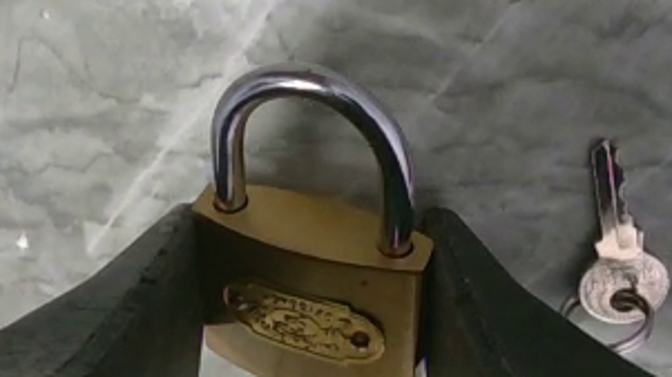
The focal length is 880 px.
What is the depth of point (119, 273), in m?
0.109
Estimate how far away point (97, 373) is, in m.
0.079
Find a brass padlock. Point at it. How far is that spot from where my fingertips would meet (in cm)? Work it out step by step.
Where the fingertips would meet: at (315, 222), depth ≈ 14.9 cm
Brass padlock: at (313, 284), depth ≈ 13.2 cm
Forward = object depth - fingertip depth = 13.2 - 14.9 = -1.7 cm
Right of the fingertips ≈ 0.0 cm
Down from the fingertips ≈ 0.7 cm
Distance = √(forward² + right² + down²) = √((-1.7)² + 0.0² + 0.7²) = 1.8 cm
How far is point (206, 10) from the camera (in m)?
0.137
